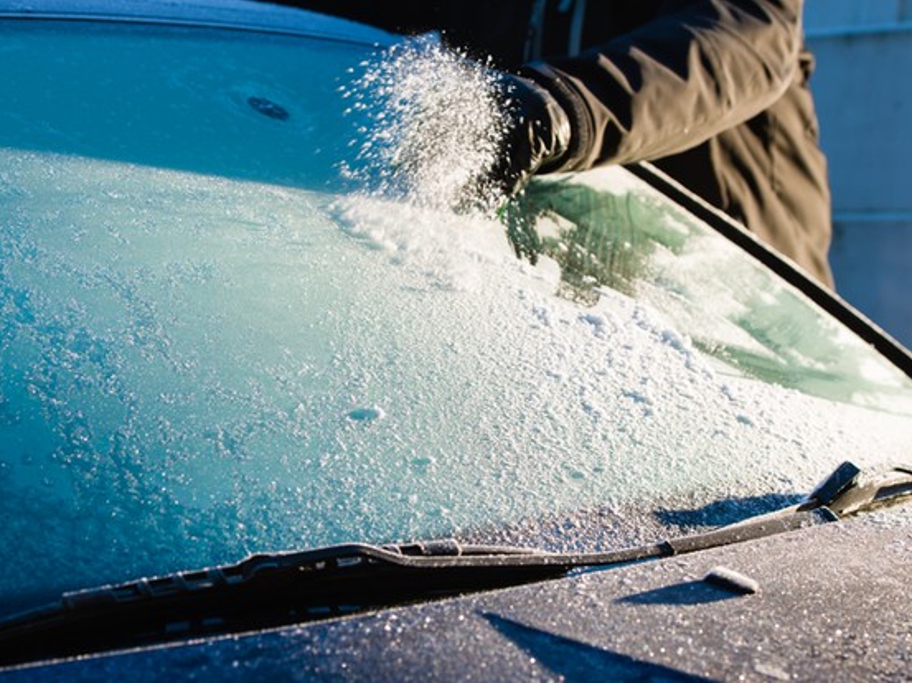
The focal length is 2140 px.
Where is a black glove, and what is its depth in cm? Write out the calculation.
Pixel: (528, 134)
Endpoints: (517, 193), (536, 84)
Size in pixels = √((536 − 517)² + (193 − 84)²) = 111 px
Real size ≈ 11.1 cm
Distance = focal length × real size / size in pixels = 2140 × 11.1 / 111 = 214.0 cm
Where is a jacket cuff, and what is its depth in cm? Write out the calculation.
Pixel: (571, 113)
Endpoints: (546, 63), (584, 169)
Size in pixels = √((584 − 546)² + (169 − 63)²) = 113 px
Real size ≈ 11.6 cm
Distance = focal length × real size / size in pixels = 2140 × 11.6 / 113 = 219.7 cm
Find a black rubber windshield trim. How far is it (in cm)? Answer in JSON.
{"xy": [833, 309], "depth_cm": 225.8}
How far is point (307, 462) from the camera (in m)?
1.658
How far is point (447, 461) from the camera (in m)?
1.706
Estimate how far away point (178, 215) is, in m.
1.843
